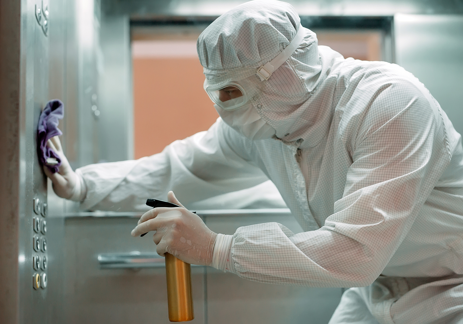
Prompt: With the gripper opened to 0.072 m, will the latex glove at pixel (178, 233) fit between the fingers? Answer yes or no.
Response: No

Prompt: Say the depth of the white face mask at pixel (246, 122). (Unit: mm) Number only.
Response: 1347

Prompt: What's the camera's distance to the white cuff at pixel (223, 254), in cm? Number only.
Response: 120.1

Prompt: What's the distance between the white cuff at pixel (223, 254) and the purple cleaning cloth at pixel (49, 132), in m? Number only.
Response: 0.414

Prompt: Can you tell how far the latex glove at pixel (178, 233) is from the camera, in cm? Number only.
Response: 120.7

